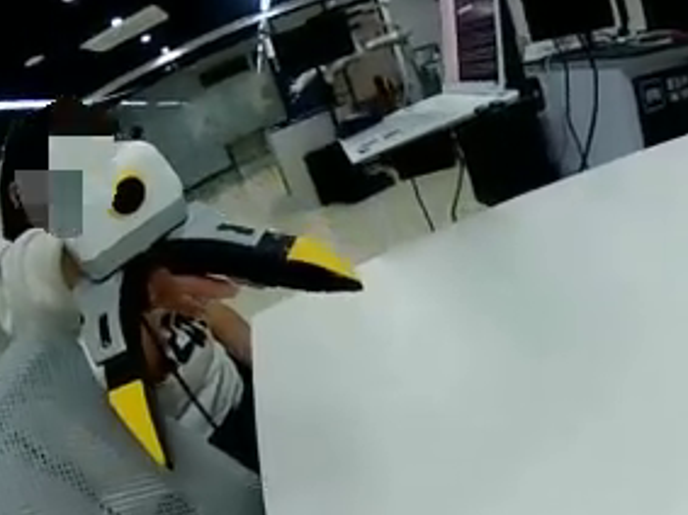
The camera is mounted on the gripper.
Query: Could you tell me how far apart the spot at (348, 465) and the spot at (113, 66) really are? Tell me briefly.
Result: Around 6196 mm, point to point.
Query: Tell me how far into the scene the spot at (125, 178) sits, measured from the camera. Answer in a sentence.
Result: Its depth is about 274 mm.
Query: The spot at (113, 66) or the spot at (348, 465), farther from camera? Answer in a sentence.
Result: I'd go with the spot at (113, 66).
